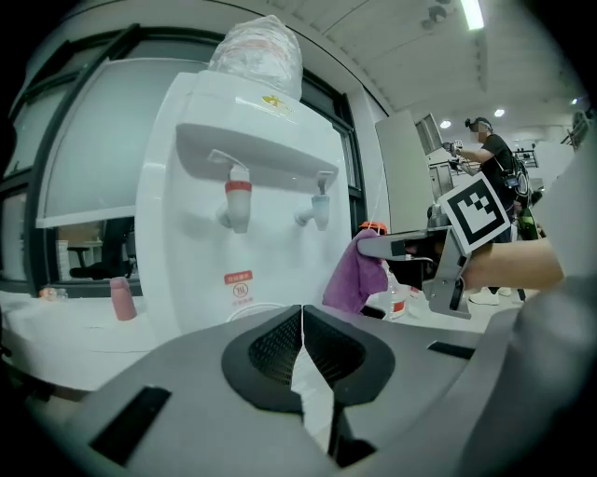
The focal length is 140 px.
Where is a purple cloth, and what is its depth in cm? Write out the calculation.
Position in the image: (359, 276)
Edges: (338, 262), (387, 286)
Span in pixels = √((387 − 338)² + (286 − 262)²) = 55 px
True span ≈ 8.5 cm
Depth = focal length × true span ÷ span in pixels = 140 × 8.5 ÷ 55 = 21.6 cm
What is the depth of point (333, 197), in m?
0.243
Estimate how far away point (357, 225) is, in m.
1.487
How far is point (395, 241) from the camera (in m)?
0.153
